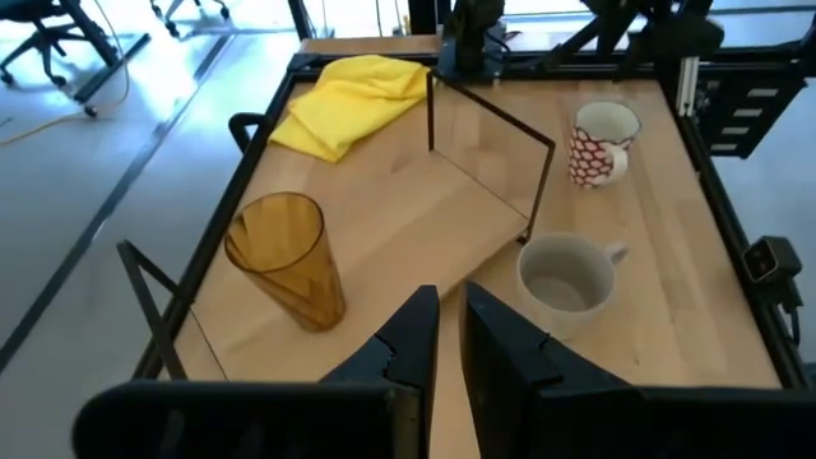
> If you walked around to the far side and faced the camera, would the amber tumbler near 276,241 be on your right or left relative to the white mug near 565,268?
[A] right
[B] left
A
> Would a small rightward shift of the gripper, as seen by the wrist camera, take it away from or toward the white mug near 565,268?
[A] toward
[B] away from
A
